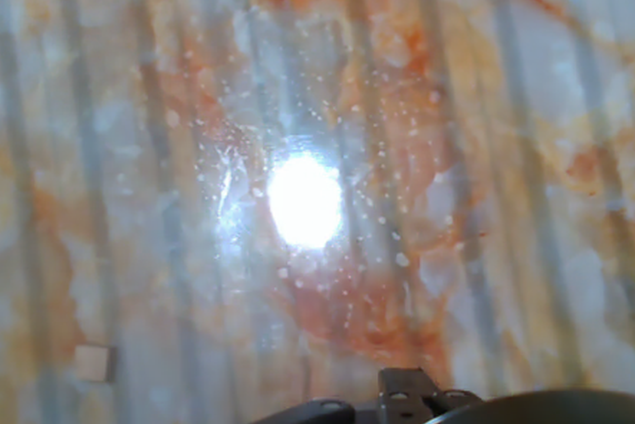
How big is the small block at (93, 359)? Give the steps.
Physical span ≈ 2.2 cm
Opposite edges: (93, 345), (93, 381)
Span in pixels = 381 - 345 = 36 px
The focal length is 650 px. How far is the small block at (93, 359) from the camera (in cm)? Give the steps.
Depth = focal length * physical span / span in pixels = 650 * 2.2 / 36 = 39.7 cm
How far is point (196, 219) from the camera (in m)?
0.41
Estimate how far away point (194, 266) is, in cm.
40.6
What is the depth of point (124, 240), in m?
0.41
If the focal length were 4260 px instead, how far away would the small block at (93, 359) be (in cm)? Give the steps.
Depth = focal length * physical span / span in pixels = 4260 * 2.2 / 36 = 260.3 cm
